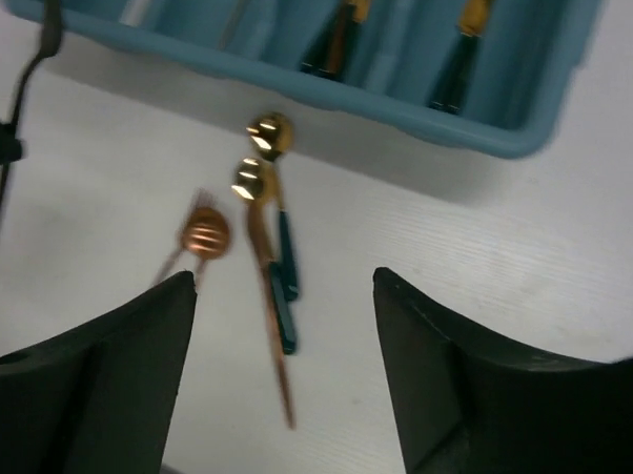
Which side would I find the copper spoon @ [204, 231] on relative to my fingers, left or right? left
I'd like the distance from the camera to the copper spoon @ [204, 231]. 15.3 inches
